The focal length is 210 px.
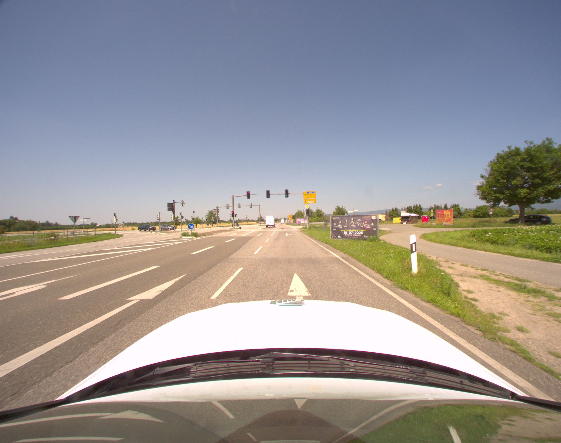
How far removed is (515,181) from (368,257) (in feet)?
110

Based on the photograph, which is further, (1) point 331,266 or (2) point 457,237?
(2) point 457,237

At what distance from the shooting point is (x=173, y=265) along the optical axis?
762 centimetres

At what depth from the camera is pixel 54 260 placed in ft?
29.2

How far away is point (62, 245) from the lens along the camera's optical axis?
1767 centimetres

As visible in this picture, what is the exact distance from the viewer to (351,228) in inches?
615

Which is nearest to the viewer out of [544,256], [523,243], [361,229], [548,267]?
[548,267]

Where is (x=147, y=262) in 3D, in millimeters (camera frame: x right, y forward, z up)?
(-5300, 8116, -1621)

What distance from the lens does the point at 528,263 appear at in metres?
7.13

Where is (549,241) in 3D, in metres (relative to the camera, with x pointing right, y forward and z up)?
(12.25, 9.69, -0.99)

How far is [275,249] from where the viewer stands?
11639 mm

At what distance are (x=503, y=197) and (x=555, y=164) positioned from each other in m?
5.74

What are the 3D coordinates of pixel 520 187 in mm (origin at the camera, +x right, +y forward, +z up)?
(31958, 28384, 4403)

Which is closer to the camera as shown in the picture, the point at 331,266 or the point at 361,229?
the point at 331,266

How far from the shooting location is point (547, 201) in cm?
3007

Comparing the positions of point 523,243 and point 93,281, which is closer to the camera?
point 93,281

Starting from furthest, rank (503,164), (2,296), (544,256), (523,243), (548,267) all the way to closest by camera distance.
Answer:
(503,164) > (523,243) > (544,256) > (548,267) > (2,296)

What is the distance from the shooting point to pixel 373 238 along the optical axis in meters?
14.1

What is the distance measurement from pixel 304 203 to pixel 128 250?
27.4 meters

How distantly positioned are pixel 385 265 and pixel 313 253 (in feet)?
13.5

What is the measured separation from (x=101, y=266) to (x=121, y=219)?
7608 centimetres

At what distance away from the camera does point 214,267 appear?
7207mm

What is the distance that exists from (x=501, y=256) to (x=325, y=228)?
26640 millimetres
